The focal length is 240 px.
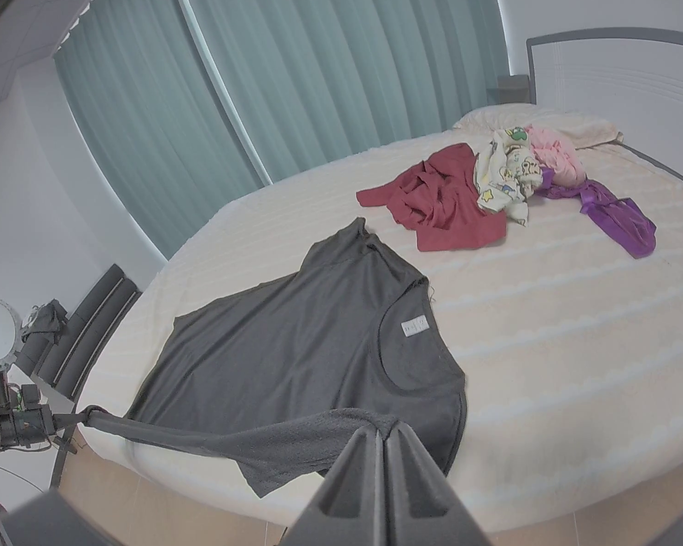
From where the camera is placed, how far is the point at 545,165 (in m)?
0.373

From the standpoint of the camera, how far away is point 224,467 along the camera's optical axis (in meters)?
0.230

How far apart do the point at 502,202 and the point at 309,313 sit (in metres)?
0.369

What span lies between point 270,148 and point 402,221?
151.6cm

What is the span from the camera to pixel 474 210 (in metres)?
0.379

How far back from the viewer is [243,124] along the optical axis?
149.7cm

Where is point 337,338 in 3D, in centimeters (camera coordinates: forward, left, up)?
(32.1, 0.7, -8.9)

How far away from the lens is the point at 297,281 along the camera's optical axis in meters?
0.457

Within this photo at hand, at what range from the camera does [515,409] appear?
16.5 cm

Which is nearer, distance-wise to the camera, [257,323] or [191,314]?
[257,323]

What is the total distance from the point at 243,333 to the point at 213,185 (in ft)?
6.076

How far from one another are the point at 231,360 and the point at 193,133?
192.6 cm

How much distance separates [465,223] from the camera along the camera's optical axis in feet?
1.286

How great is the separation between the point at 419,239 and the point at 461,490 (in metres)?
0.352

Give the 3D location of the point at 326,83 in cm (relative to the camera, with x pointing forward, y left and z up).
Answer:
(129.7, 12.6, 117.6)

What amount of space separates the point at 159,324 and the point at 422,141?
1273mm

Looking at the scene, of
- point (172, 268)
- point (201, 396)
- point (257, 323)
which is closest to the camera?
point (201, 396)

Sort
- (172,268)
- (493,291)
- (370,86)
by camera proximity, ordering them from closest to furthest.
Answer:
1. (493,291)
2. (172,268)
3. (370,86)

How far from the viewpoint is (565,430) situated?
12.7cm

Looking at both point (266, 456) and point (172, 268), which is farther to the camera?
point (172, 268)

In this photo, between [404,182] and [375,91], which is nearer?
[404,182]

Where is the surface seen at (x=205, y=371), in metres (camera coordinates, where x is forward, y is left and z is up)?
(0.369, 0.240, -0.162)

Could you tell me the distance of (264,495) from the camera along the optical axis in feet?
0.636
